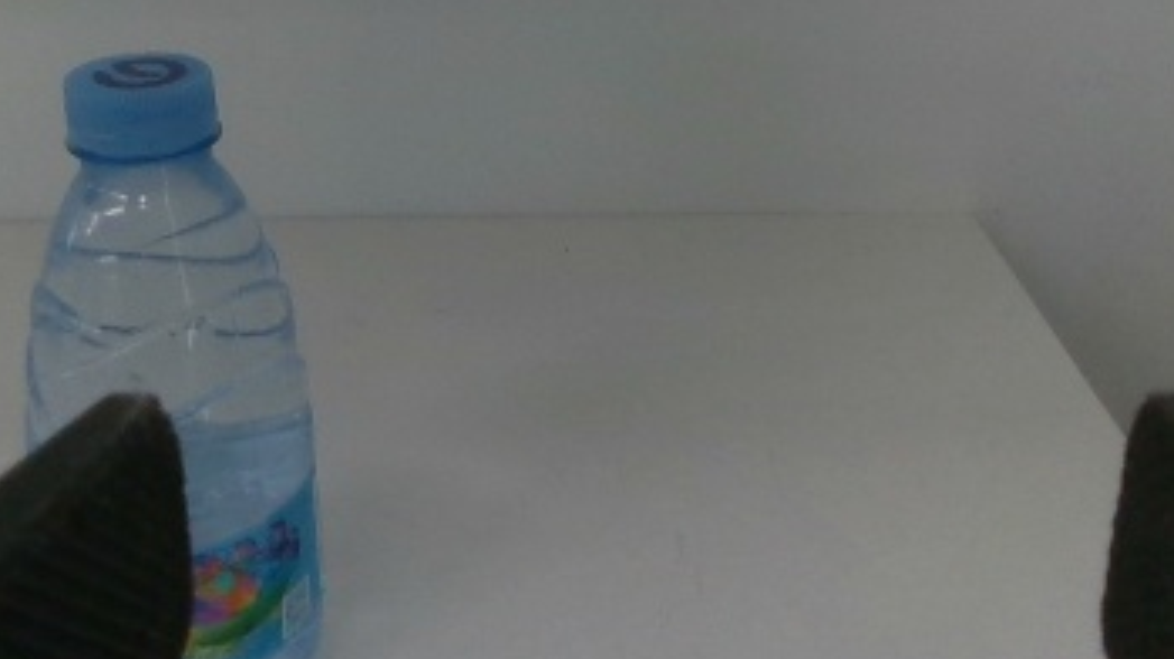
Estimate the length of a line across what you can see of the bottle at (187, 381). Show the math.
Real size ≈ 5.9 cm
Edge pixels: (28, 391), (304, 375)
Size in pixels = √((304 - 28)² + (391 - 375)²) = 276 px
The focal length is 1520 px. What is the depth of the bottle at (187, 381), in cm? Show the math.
Depth = focal length × real size / size in pixels = 1520 × 5.9 / 276 = 32.5 cm
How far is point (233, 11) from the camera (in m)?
0.613
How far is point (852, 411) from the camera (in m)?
0.508
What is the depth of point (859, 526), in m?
0.448
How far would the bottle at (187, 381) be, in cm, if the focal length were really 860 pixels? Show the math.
Depth = focal length × real size / size in pixels = 860 × 5.9 / 276 = 18.4 cm
